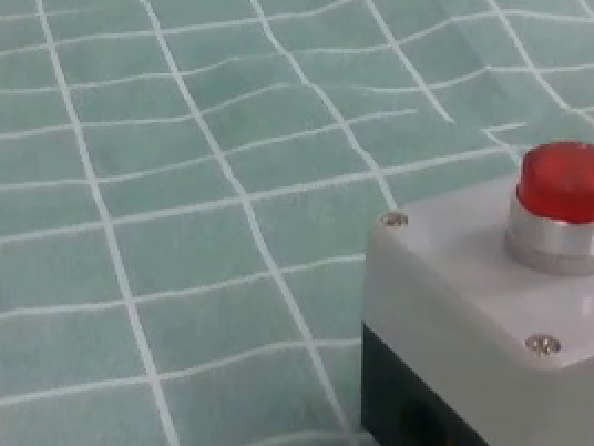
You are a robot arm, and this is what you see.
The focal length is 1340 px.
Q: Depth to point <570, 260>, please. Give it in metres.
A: Approximately 0.315 metres.
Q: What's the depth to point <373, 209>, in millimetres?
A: Point <373, 209> sits about 457 millimetres away.
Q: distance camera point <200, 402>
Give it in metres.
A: Point <200, 402> sits about 0.377 metres away.
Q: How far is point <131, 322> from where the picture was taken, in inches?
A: 16.1 inches.
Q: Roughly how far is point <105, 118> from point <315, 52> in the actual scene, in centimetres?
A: My estimate is 10.0 centimetres.
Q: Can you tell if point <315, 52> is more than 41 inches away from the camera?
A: Nope.
